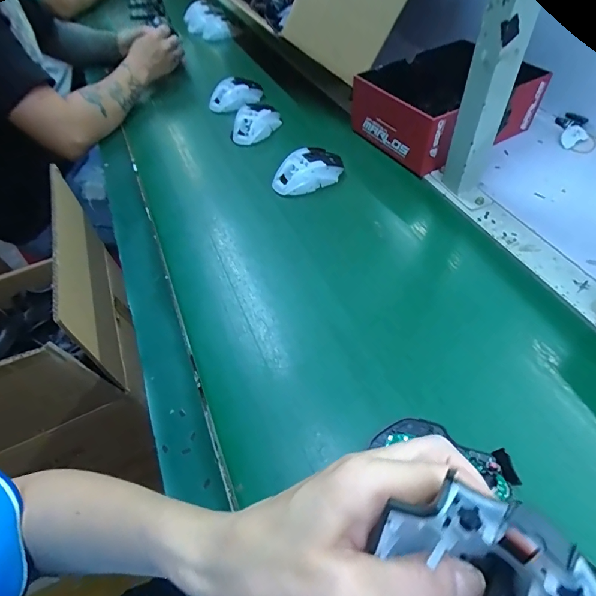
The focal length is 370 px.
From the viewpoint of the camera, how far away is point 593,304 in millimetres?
410

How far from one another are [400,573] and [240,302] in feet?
1.12

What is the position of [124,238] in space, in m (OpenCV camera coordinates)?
(-0.247, -0.085, 0.532)

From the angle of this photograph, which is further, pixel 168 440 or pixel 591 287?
pixel 591 287

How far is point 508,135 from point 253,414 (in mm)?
592

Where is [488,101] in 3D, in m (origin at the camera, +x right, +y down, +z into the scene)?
(0.219, -0.225, 0.428)

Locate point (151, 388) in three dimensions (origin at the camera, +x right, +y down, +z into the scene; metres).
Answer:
(-0.153, 0.095, 0.392)

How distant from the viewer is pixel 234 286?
0.47 meters

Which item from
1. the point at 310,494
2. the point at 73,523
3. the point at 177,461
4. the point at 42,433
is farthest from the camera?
the point at 42,433

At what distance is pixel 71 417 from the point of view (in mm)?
519

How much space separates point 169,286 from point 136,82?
50.5 cm

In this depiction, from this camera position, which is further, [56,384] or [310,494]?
[56,384]

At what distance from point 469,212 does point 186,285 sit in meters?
0.40

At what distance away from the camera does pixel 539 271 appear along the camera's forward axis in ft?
1.47

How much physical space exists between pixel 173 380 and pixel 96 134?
1.895 feet

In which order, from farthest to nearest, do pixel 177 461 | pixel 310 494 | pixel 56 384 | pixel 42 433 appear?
pixel 42 433 > pixel 56 384 > pixel 177 461 > pixel 310 494

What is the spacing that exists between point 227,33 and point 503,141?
738mm

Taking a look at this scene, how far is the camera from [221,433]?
38.1 cm

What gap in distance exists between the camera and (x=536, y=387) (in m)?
0.37

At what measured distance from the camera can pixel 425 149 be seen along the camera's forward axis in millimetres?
538

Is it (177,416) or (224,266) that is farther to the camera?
(224,266)

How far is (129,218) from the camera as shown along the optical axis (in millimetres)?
566

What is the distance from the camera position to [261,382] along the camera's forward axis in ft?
1.28
